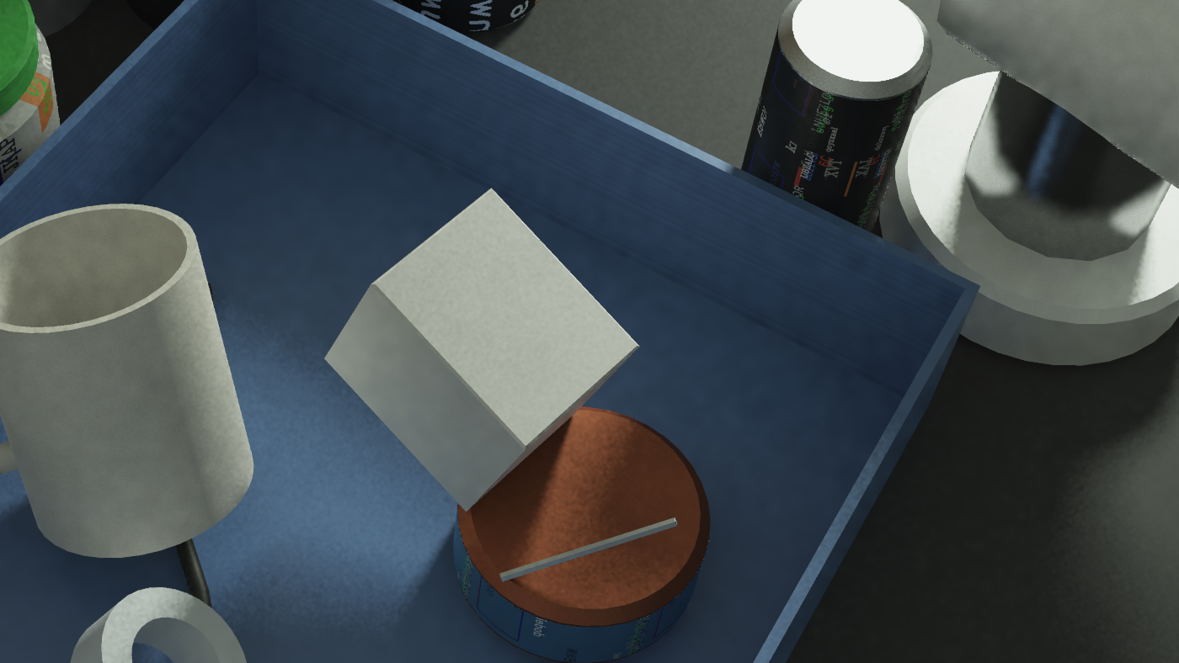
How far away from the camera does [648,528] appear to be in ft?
2.20

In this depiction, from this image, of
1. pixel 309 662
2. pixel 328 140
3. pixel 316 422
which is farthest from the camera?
pixel 328 140

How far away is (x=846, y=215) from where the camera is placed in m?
0.74

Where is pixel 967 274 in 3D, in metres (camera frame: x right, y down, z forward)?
(0.141, -0.021, 0.778)

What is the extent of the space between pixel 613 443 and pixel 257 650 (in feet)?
0.45

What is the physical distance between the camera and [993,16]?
710mm

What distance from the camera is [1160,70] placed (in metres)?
0.68

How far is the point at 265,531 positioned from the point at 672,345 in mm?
169

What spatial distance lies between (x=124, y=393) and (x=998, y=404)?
33.2cm

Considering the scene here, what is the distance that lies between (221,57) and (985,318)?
1.006 ft

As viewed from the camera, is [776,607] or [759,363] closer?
[776,607]

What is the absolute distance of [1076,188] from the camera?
0.75 metres

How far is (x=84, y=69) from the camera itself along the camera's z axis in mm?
833

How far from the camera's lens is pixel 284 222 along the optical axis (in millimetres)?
795

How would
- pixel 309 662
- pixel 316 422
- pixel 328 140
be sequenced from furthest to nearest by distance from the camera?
1. pixel 328 140
2. pixel 316 422
3. pixel 309 662

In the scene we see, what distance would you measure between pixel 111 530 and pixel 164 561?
0.05m

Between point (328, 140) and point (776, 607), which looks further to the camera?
point (328, 140)

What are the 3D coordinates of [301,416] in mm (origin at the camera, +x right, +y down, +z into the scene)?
(-103, 30, 746)

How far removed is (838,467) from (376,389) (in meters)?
0.18

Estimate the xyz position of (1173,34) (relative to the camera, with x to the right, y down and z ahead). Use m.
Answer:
(0.189, -0.096, 0.675)

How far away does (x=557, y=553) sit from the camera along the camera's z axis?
2.244 ft

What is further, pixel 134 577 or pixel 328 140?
pixel 328 140

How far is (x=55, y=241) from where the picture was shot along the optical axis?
0.68 meters
